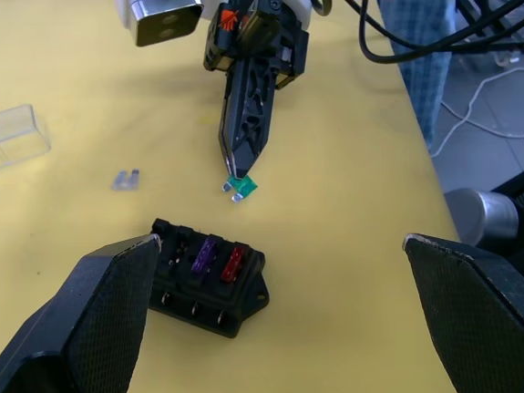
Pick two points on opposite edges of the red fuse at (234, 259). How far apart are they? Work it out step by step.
Physical span ≈ 2.0 cm
Opposite edges: (226, 282), (239, 247)
Apparent span = sqrt((239 - 226)^2 + (282 - 247)^2) = 37 px
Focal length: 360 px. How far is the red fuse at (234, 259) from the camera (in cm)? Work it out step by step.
Depth = focal length * physical span / apparent span = 360 * 2.0 / 37 = 19.5 cm
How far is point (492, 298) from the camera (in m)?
0.067
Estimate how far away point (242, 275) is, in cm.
18.7
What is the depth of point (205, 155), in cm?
27.1
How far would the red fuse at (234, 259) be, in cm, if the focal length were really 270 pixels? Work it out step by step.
Depth = focal length * physical span / apparent span = 270 * 2.0 / 37 = 14.6 cm
